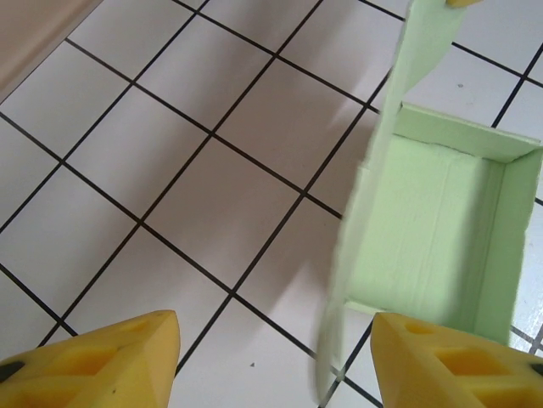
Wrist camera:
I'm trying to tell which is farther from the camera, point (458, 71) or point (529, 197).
point (458, 71)
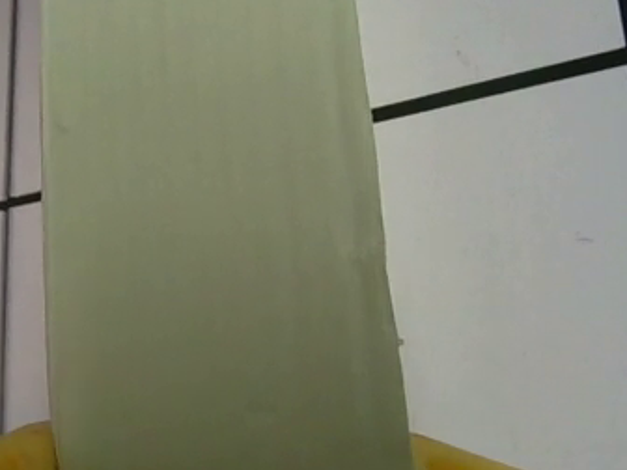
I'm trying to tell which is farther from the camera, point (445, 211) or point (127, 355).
point (445, 211)
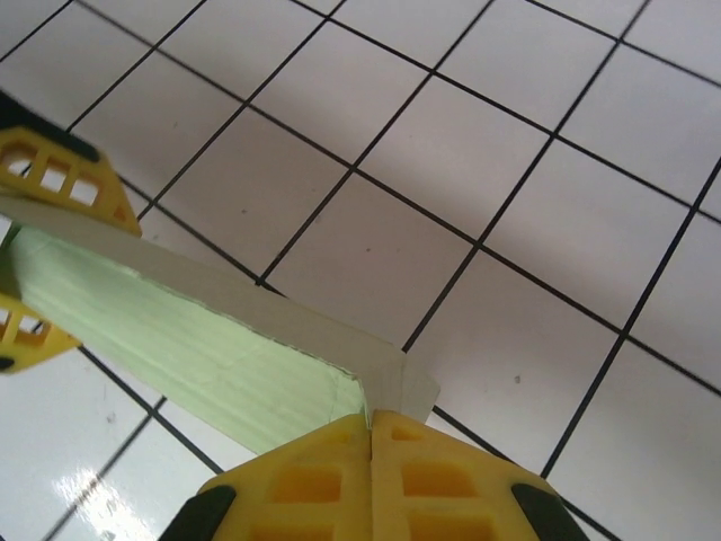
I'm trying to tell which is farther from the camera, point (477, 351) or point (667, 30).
point (667, 30)
